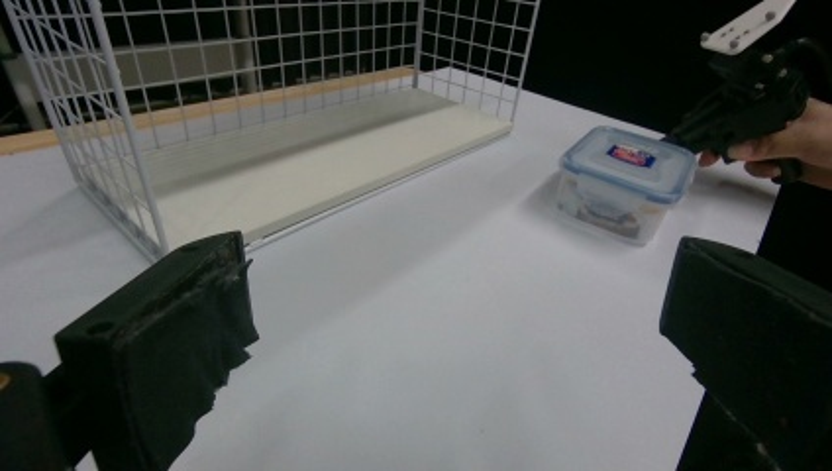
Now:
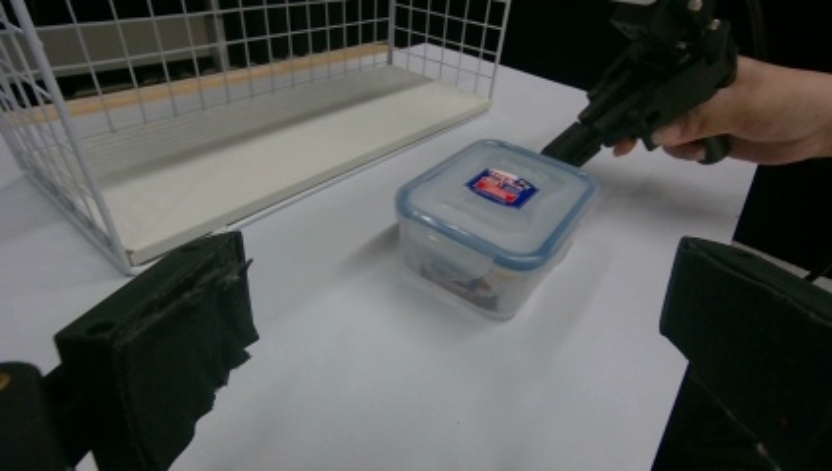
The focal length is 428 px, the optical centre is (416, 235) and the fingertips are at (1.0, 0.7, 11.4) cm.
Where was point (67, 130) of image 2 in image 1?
[131, 143]
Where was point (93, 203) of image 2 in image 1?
[146, 212]
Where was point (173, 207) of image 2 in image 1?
[214, 218]
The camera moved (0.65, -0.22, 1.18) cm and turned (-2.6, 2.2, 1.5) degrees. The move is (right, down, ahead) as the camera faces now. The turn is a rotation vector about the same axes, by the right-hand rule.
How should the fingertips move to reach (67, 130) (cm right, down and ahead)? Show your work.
In image 1: (131, 143)
Lens distortion: small
Corrected for the turn = (131, 143) rotated by (2.6, -2.2, -1.5) degrees = (101, 128)
Parallax in x = 101 − 67 = 34 px
Pixels from centre = 101 − 416 = -315 px
Depth = (focal length × move right − pixels from centre × move ahead) ÷ parallax = (428 × 0.65 − (-315) × 1.18) ÷ 34 = (278.2 − (-371.7)) ÷ 34 = 649.9 ÷ 34 = 19.1 cm
Right of the camera ≈ -15.8 cm
Down from the camera ≈ -4.8 cm
Offset = (right, down, depth) − fingertips = (-15.8, -4.8, 19.1) − (1.0, 0.7, 11.4) = (-16.8, -5.5, 7.7) cm
Would the fingertips close on that exact spot? no
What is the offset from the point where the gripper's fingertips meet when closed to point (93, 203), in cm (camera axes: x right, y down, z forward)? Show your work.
In image 1: (146, 212)
Lens distortion: small, but there's too little parallax to triangulate reliably
Estimated depth ≈ 27.0 cm
Right of the camera ≈ -20.7 cm
Down from the camera ≈ -2.1 cm
Offset = (right, down, depth) − fingertips = (-20.7, -2.1, 27.0) − (1.0, 0.7, 11.4) = (-21.7, -2.8, 15.6) cm
Would the fingertips close on that exact spot? no
